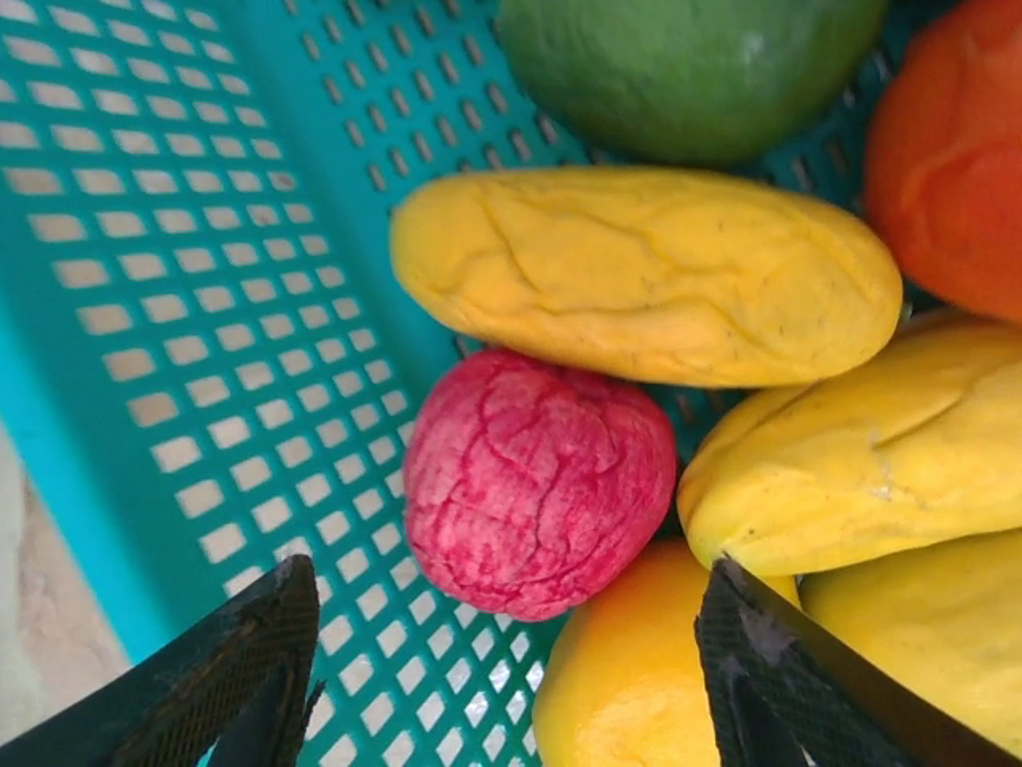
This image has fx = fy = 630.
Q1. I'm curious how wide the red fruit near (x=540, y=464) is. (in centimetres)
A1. About 6.2 cm, judging by the image.

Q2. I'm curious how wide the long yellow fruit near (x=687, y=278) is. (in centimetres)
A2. About 4.7 cm, judging by the image.

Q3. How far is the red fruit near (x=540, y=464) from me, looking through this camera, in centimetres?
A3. Estimated at 13.7 cm.

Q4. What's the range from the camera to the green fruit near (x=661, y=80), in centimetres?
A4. Estimated at 12.5 cm.

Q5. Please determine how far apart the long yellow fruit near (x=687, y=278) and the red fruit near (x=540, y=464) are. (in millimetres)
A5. Somewhere around 50 mm.

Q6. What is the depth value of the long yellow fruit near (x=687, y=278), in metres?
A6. I'd estimate 0.133 m.

